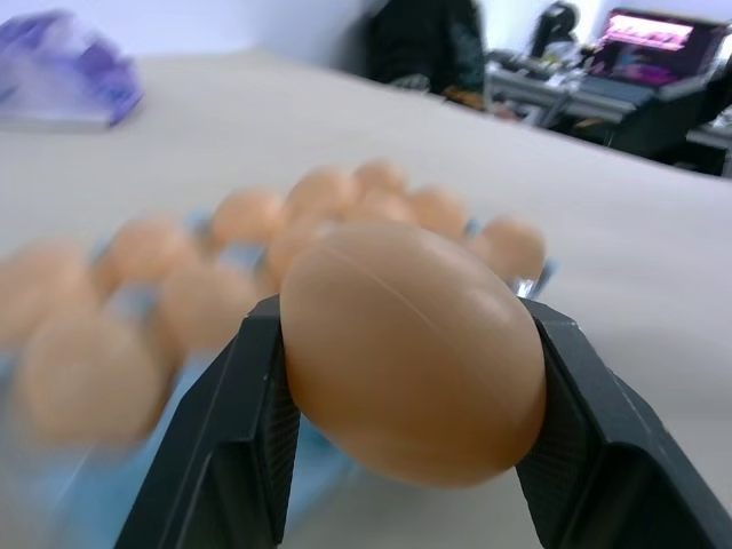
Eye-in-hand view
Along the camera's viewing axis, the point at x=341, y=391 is 7.2 cm out.
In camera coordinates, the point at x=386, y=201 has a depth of 23.2 cm.
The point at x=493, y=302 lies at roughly 7.2 cm from the camera.
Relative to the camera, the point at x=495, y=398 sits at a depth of 6.7 cm.
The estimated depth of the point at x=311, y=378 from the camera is 7.3 cm.
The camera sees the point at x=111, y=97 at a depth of 41.6 cm.
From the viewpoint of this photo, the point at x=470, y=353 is 6.8 cm away.
